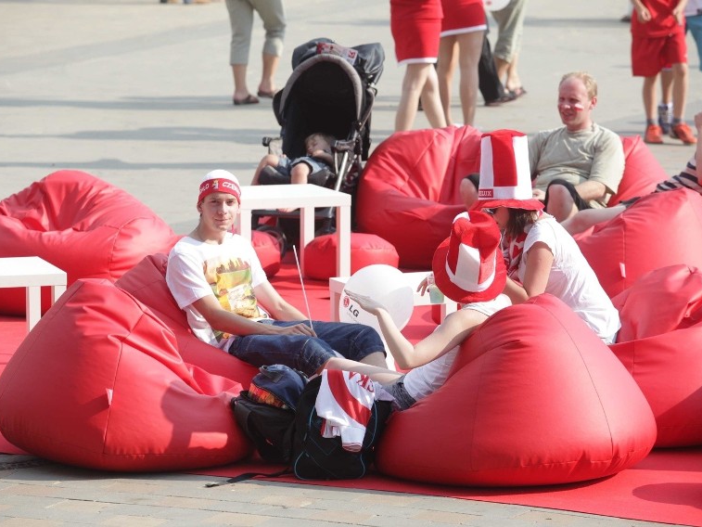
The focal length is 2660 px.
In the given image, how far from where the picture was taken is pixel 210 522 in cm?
790

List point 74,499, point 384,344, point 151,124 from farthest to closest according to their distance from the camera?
point 151,124 > point 384,344 > point 74,499

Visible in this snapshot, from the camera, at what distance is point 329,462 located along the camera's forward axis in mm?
8945

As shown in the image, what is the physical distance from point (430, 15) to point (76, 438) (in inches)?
417

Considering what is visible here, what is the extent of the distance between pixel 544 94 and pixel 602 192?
1280 centimetres

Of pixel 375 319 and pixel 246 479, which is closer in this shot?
pixel 246 479

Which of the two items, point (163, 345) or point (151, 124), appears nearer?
point (163, 345)

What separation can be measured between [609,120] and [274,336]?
14.6 m

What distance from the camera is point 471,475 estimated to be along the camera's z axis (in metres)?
8.67

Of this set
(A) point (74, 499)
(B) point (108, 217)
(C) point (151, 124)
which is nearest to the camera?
(A) point (74, 499)

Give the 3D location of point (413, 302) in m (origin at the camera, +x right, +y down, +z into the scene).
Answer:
(0.28, 0.18, 12.18)

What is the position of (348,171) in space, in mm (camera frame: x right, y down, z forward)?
(-18, -591, 17063)

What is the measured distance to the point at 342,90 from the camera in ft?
57.6

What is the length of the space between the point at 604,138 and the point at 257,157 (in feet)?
23.0

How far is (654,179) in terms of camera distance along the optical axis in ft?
52.3

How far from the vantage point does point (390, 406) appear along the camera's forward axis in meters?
9.36

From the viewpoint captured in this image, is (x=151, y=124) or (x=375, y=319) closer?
(x=375, y=319)

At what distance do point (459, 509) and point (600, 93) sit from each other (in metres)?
19.8

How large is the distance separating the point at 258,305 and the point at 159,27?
82.6 ft

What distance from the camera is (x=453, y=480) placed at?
878cm

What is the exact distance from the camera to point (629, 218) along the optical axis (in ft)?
41.7

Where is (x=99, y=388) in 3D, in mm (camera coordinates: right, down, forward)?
(-860, 427, 9114)

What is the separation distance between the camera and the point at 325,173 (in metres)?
16.8
